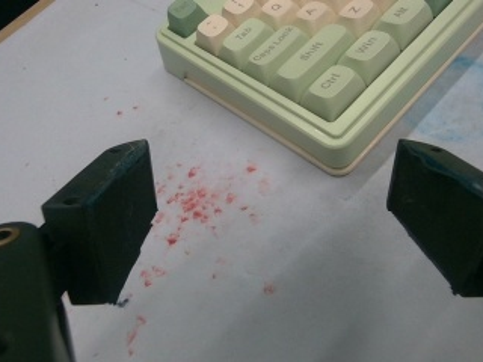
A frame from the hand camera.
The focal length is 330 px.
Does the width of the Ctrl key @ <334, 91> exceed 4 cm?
No

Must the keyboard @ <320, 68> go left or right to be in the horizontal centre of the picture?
Left

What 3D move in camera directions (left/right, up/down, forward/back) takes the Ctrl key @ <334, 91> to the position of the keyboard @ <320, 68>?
Left by 0.3 cm, then up by 1.3 cm, then forward by 1.1 cm

